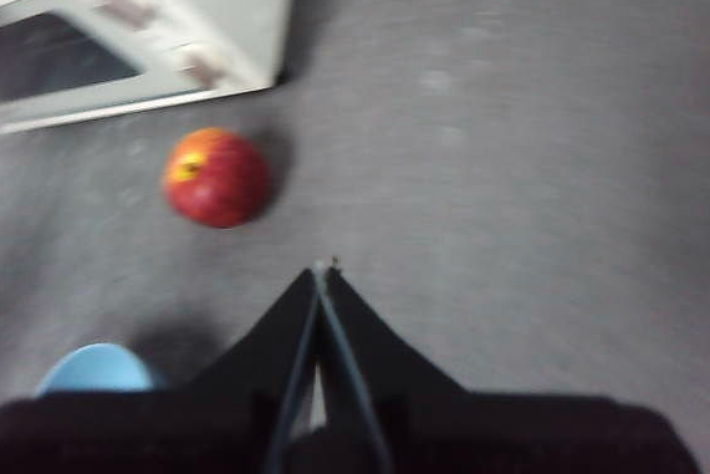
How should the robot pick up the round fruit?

Gently, gripping both sides without squeezing hard.

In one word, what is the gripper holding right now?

Nothing

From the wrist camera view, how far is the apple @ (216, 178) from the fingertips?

around 10.5 inches

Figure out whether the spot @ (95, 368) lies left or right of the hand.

left

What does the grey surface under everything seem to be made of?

It looks like a grey fabric or similar soft material, though the blur makes it hard to be certain.

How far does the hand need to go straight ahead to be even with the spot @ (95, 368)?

around 8.4 inches

